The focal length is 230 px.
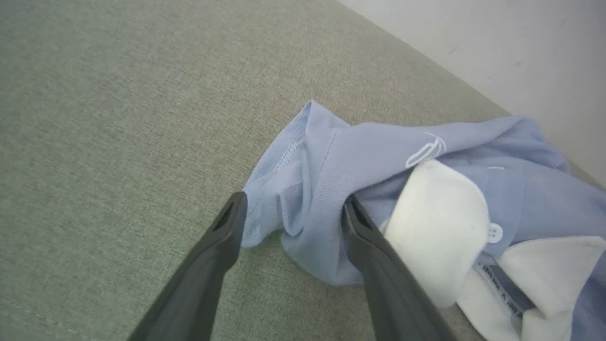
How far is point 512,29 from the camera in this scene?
1.405 ft

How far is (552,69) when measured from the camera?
0.451 meters

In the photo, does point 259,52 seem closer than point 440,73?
Yes

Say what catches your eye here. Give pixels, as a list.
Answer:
- garment (312, 190)

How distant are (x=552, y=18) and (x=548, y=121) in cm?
25.2

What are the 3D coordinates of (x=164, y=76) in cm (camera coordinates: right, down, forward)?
(-10.0, -6.4, 17.0)

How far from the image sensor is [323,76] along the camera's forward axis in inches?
8.66

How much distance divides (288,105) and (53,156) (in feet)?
0.500

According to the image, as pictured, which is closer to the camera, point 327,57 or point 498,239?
point 498,239

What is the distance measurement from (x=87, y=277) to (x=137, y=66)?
140mm

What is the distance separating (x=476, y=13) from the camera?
430 millimetres

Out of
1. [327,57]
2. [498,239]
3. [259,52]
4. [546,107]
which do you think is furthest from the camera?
[546,107]

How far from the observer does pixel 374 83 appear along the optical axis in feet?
0.797

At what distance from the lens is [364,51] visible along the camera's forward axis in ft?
0.897

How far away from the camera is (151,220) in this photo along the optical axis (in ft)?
0.437

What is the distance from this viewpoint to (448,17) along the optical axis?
1.482 feet

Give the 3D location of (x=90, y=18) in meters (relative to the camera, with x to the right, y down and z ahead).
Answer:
(-0.168, -0.117, 0.177)

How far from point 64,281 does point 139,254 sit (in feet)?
0.124
